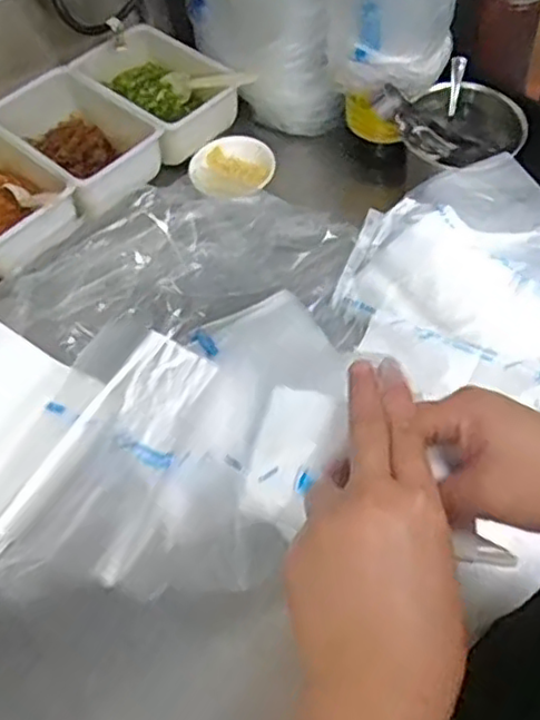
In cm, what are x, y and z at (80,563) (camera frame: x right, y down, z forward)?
(-11.6, 12.4, 48.2)

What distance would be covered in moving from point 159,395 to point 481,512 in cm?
24.0

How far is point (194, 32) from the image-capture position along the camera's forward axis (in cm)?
64.7

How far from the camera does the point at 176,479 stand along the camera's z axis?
1.534 feet

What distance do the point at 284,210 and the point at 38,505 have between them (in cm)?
26.9

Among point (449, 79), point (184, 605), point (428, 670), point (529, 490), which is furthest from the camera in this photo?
point (449, 79)

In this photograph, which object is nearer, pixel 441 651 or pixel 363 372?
pixel 441 651

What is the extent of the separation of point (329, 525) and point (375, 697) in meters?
0.063

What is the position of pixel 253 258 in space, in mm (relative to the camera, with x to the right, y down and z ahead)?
(-13, -82, 581)

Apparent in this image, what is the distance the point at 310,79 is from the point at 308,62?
0.019m

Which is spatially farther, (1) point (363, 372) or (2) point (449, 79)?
(2) point (449, 79)

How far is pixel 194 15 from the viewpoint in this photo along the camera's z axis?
0.636m

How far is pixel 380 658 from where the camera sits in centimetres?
29.4

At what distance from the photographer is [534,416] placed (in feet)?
1.137

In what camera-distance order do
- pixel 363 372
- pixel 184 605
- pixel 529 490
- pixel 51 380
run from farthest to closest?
pixel 51 380, pixel 184 605, pixel 363 372, pixel 529 490

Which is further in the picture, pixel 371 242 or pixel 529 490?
pixel 371 242

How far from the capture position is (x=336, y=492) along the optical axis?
0.324 m

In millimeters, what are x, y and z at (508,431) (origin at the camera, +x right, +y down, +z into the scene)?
(113, 33, 342)

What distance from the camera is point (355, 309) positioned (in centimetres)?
54.0

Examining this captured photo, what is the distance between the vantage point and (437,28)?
51.4 centimetres

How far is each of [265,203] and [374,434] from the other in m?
0.279

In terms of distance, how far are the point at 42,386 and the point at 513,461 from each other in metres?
0.320

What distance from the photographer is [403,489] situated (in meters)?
0.319
